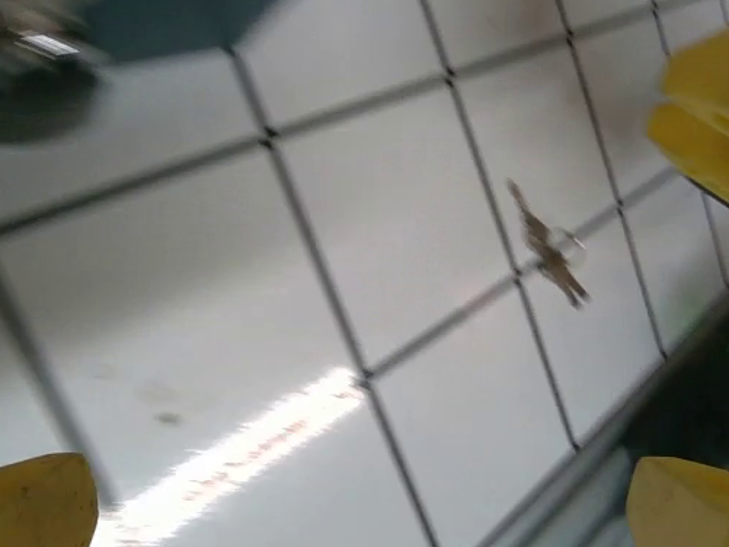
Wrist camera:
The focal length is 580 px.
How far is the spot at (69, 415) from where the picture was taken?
About 168 mm
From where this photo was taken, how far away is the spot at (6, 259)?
About 160 mm
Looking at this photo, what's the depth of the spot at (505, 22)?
About 287 mm
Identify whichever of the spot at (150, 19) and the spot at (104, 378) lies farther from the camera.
The spot at (104, 378)
